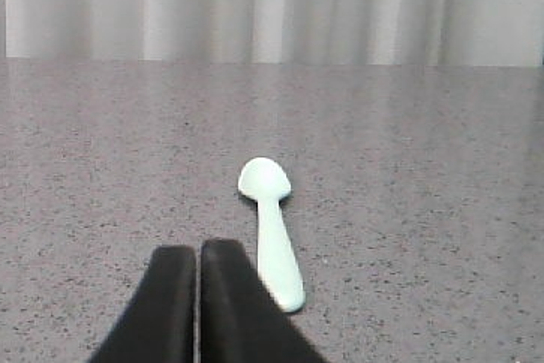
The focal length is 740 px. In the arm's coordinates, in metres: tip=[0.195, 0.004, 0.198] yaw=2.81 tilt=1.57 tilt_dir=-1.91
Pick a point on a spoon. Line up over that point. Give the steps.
Spoon: at (264, 182)
Where the gripper would land: below the picture
Gap right in the picture: about 0.058 m
Gap up in the picture: about 0.312 m
Picture right, in the arm's axes = (cos(yaw), sin(yaw)) = (cos(2.81), sin(2.81)) = (-0.946, 0.326)
Picture up, in the arm's axes = (-sin(yaw), cos(yaw)) = (-0.326, -0.946)
Move = gap right * picture right + gap up * picture up = 0.058 * (-0.946, 0.326) + 0.312 * (-0.326, -0.946) = (-0.157, -0.276) m
Goal = tip + move = (0.195, 0.004) + (-0.157, -0.276) = (0.038, -0.272) m
Length of the move = sqrt((-0.157)^2 + (-0.276)^2) = 0.318 m
Already lined up (within 0.02 m)? 0.318 >= 0.02, so no
